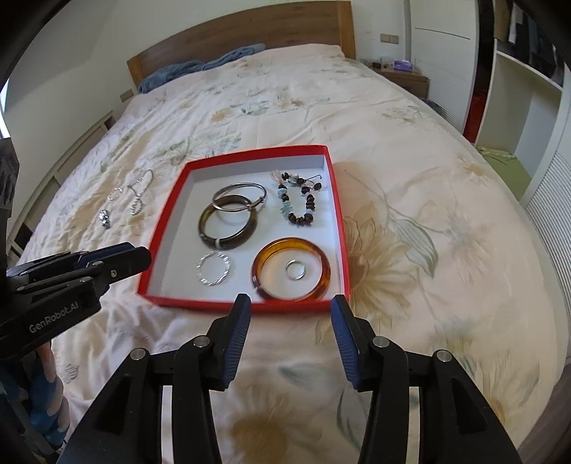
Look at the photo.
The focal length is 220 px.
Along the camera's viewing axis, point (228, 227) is 26 centimeters out.
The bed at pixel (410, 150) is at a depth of 28 centimeters.
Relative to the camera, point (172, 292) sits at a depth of 22 centimeters.
